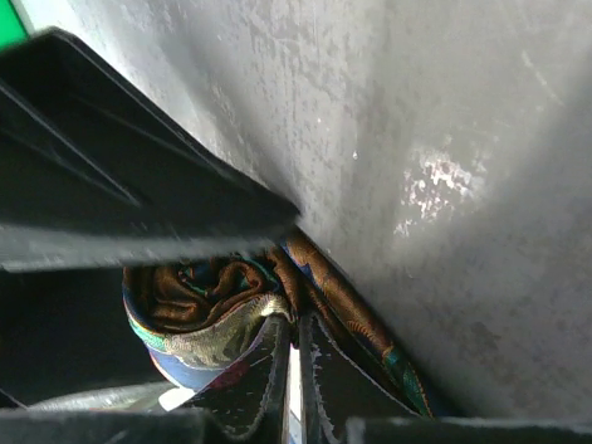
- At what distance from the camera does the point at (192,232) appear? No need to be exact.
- Around 11 centimetres.
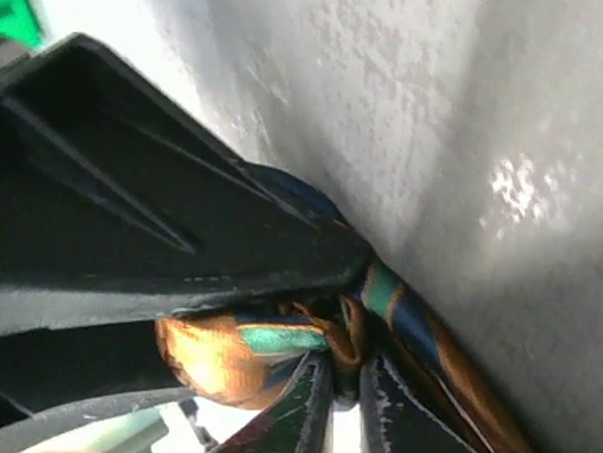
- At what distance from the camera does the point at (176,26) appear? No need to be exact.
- Around 18 centimetres.
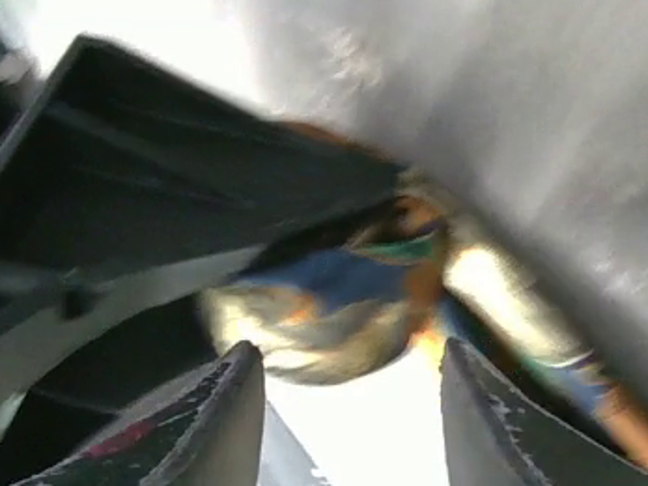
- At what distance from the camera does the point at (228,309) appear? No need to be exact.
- Around 16 centimetres.
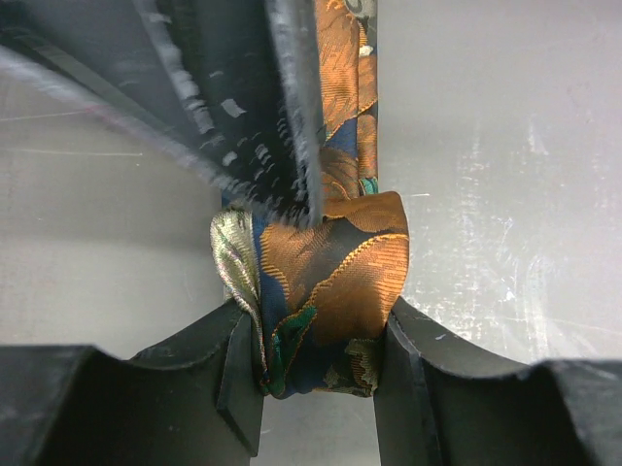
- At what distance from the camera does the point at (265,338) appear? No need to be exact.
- Around 11 centimetres.
